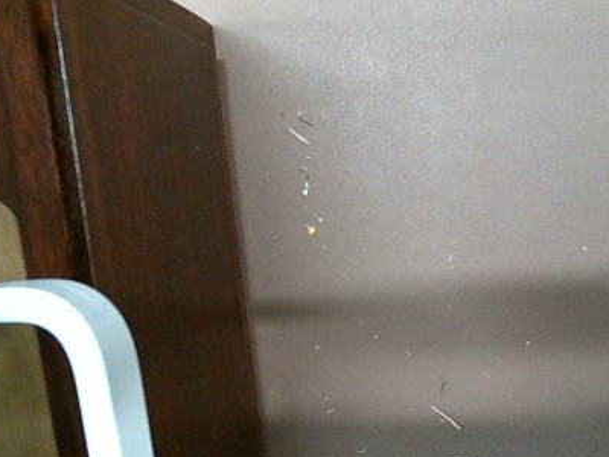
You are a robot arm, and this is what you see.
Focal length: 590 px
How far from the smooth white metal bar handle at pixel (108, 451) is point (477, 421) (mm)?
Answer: about 182 millimeters
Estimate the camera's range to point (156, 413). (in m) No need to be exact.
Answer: about 0.19 meters
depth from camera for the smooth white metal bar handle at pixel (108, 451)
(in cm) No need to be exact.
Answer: about 12 centimeters
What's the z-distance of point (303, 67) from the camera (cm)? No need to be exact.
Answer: about 26 centimeters
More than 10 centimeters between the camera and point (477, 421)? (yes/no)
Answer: yes
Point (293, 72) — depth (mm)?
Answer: about 262 millimeters
